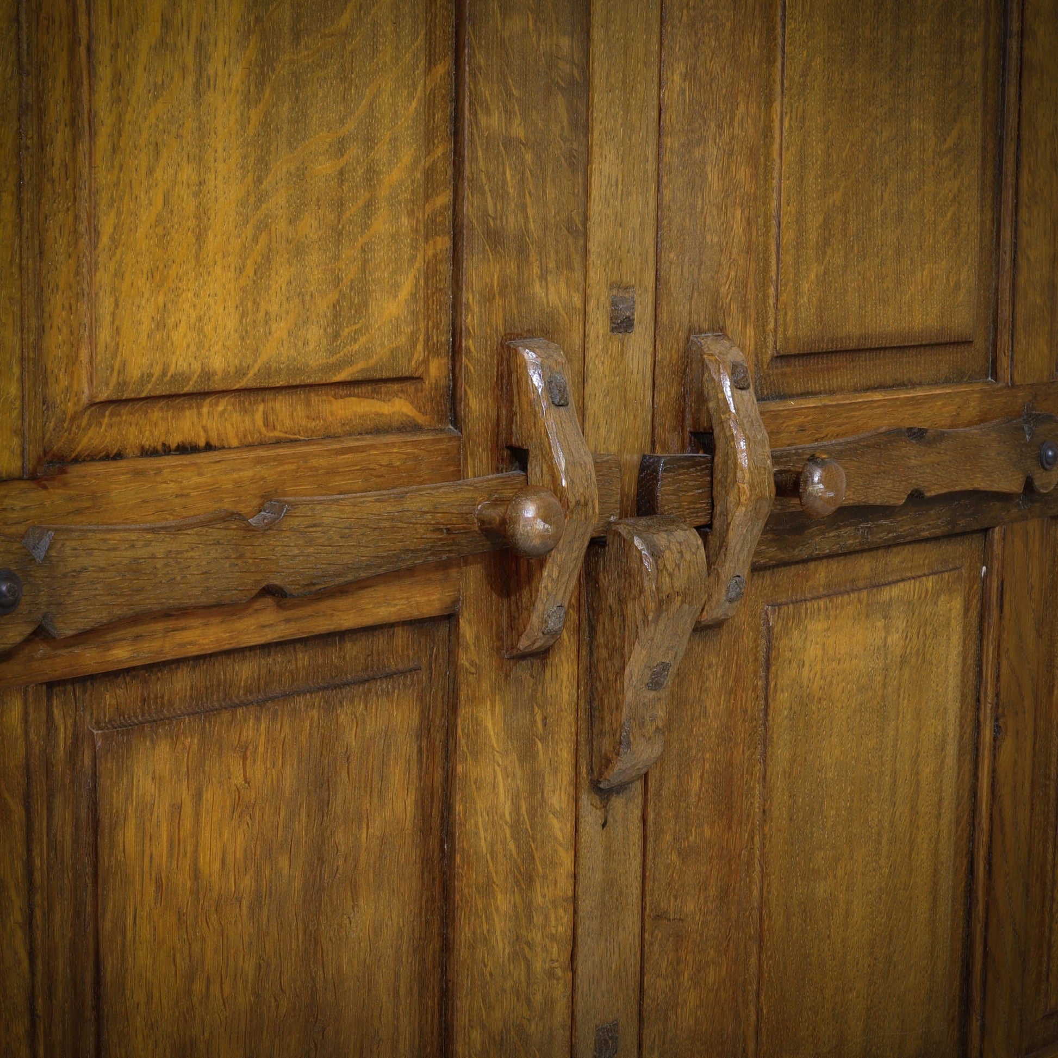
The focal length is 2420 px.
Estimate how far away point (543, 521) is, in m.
1.151
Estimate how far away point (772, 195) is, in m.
1.290
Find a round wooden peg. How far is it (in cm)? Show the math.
Pixel: (525, 522)
Endpoints: (477, 517), (565, 525)
Span in pixels = √((565 - 477)² + (525 - 517)²) = 88 px
Physical span ≈ 4.2 cm
Distance = focal length × physical span / span in pixels = 2420 × 4.2 / 88 = 115.5 cm
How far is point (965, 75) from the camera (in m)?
1.382
